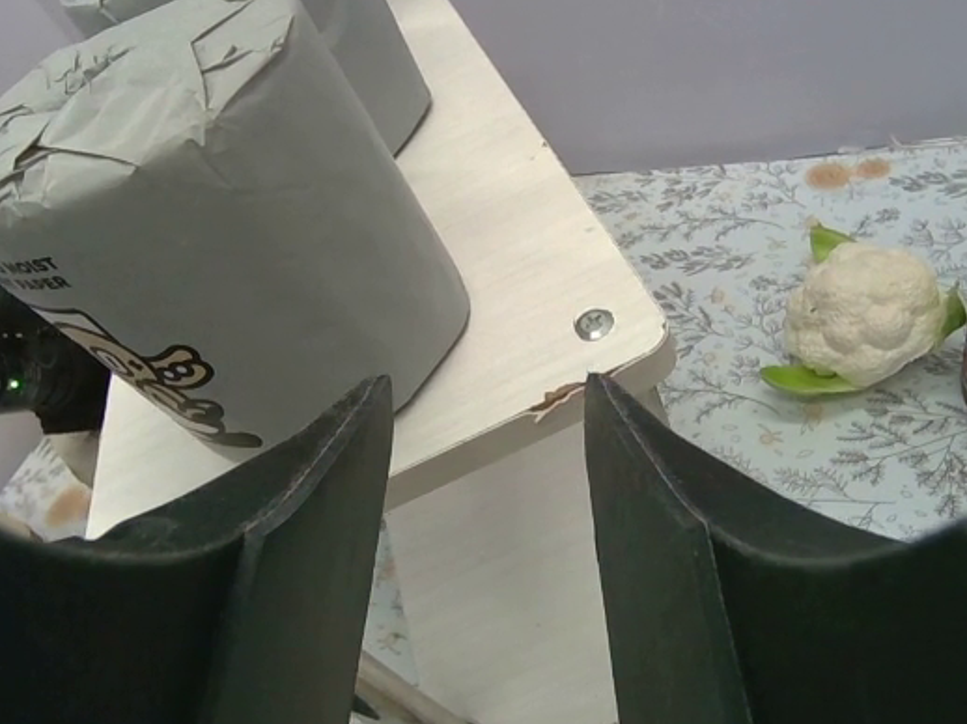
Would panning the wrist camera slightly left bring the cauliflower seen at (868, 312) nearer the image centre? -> no
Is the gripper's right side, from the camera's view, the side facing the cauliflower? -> yes
